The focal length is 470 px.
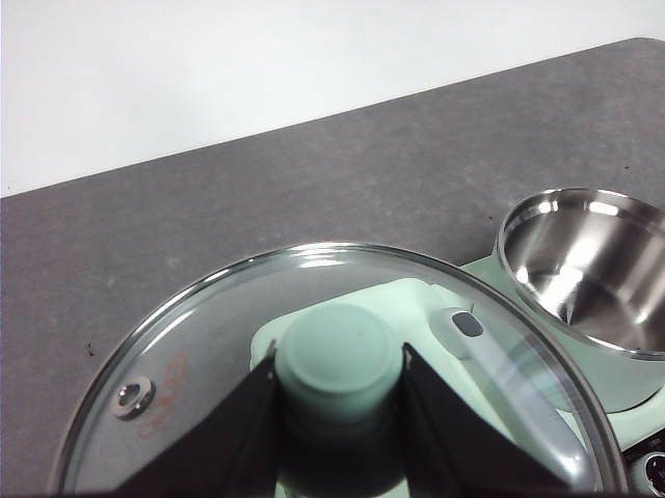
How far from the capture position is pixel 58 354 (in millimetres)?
443

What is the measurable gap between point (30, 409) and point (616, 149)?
2.458ft

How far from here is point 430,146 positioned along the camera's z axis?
26.24 inches

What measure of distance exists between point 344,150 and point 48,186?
0.388m

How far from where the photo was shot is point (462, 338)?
0.530 feet

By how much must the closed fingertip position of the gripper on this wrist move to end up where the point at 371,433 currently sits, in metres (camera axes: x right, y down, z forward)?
(0.006, 0.009, -0.024)

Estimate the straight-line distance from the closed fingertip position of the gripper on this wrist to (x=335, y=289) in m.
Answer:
0.055

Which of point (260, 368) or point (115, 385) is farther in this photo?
point (115, 385)

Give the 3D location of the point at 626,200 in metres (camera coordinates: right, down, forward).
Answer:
(0.228, -0.039, 0.379)

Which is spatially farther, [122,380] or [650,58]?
[650,58]

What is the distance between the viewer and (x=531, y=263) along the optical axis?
40.5 centimetres

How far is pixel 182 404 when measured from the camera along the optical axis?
0.477 ft

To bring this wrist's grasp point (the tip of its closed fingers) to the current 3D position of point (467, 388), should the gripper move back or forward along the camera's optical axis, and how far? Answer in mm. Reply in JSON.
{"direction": "forward", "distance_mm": 27}

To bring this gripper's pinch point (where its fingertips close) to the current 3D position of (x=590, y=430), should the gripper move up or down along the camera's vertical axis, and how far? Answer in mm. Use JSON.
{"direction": "down", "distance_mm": 24}

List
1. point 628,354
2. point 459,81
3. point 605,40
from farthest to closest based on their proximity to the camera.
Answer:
1. point 605,40
2. point 459,81
3. point 628,354

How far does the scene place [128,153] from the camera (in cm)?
62.1

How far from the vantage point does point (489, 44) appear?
2.481 feet

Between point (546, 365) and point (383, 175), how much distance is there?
0.488 meters

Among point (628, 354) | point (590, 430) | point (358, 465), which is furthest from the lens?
point (628, 354)

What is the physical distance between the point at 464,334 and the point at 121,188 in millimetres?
559

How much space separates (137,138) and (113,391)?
537 mm

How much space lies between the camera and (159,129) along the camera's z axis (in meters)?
0.616

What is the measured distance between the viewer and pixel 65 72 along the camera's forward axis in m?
0.522

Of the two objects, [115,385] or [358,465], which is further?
[115,385]

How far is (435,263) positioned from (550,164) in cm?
53.0

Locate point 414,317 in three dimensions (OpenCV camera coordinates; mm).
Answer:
(26, 24, 168)

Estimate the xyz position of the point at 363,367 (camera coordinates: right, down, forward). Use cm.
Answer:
(0.5, 2.4, 9.7)
